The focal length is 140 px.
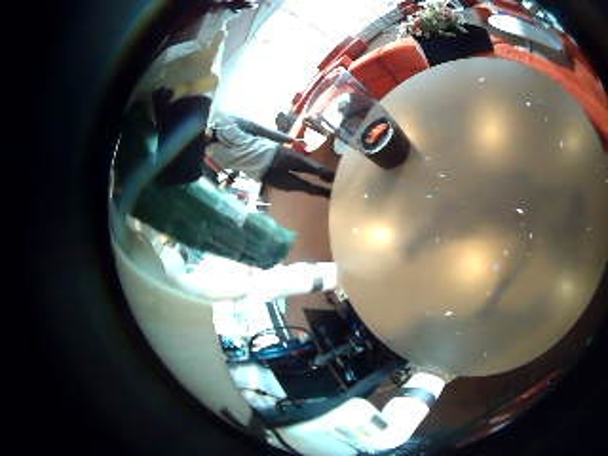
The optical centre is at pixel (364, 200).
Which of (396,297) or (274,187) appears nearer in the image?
(396,297)

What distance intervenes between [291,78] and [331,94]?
4.865 m

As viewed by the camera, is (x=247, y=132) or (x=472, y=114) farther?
(x=247, y=132)

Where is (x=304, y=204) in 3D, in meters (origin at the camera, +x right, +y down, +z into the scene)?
(-1.031, 0.060, 2.344)

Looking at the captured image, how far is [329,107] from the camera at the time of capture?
0.219 metres

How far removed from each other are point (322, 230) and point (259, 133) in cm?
134.9

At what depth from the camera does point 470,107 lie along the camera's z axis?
0.267 m

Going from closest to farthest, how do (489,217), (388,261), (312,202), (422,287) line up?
1. (489,217)
2. (422,287)
3. (388,261)
4. (312,202)

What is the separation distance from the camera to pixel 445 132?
30.4cm

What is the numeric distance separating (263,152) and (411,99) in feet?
3.430

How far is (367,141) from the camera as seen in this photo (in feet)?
0.938

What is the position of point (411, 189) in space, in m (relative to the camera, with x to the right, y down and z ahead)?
(0.113, -0.028, 0.335)

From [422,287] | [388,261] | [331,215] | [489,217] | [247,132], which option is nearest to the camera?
[489,217]

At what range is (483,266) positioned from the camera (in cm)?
19.6

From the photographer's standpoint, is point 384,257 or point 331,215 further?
point 331,215

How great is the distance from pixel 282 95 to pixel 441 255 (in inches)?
204.11

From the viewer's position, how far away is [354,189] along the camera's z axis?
468mm

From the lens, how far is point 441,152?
0.992ft

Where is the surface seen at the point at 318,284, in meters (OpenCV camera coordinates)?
(-0.142, 0.254, 0.385)

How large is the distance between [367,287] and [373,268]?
57 mm

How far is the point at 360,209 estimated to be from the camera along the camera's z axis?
1.403 feet

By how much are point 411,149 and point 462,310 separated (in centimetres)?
39.3

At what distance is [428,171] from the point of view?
316mm
